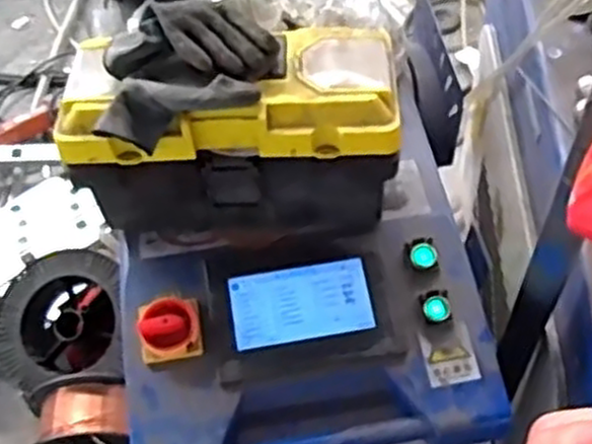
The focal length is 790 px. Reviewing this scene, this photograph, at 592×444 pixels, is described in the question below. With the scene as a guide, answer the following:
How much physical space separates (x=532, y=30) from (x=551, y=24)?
39 millimetres

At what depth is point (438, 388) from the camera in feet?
2.771

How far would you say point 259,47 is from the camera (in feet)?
2.637

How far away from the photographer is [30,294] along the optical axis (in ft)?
5.037

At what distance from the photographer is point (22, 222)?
1794mm

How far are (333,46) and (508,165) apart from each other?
488 millimetres

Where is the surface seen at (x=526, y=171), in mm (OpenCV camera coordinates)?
(334, -73, 1133)

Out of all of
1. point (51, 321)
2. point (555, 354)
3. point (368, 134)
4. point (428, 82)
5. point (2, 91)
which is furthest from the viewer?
point (2, 91)

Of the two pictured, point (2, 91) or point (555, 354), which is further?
point (2, 91)

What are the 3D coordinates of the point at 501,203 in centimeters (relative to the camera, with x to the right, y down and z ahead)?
(33.9, -3.1, 129.0)

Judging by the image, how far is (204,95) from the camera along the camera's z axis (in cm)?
77.4

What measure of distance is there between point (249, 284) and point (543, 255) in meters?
0.327

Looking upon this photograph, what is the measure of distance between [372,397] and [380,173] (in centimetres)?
24.5

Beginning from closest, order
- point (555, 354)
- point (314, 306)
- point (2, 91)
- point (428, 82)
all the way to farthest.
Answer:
point (314, 306) → point (555, 354) → point (428, 82) → point (2, 91)

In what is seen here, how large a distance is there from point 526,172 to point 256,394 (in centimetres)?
53.3

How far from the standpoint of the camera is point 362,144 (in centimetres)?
80.2

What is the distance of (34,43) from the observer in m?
2.173

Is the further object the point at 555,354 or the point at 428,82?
the point at 428,82

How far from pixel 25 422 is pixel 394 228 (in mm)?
992

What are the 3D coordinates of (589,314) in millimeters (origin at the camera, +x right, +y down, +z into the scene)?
(331, 105, 878)

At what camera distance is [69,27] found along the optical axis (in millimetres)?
2167

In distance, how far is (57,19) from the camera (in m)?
2.211

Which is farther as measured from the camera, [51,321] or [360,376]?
[51,321]
